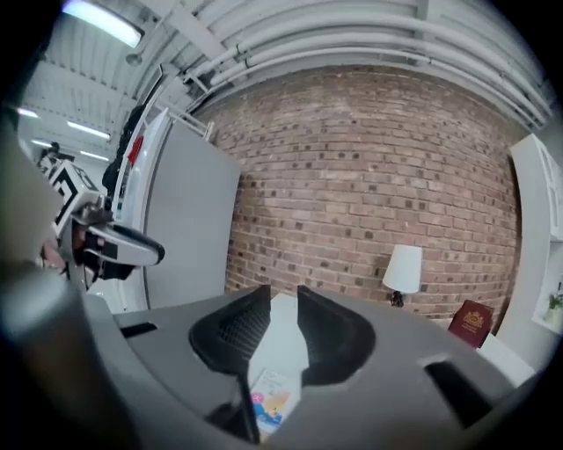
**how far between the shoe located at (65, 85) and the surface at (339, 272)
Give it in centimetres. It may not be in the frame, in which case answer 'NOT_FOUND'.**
NOT_FOUND

**Is the separation between the surface at (374, 117) and the camera under 30 cm?**
No.

**Locate the brick wall with one point. It may not be in the frame, in which case answer 'NOT_FOUND'.**
(369, 177)

**I'd like the distance from the camera to the surface at (381, 139). Give it in centimetres.**
The estimated depth of the surface at (381, 139) from the camera is 57.3 cm.

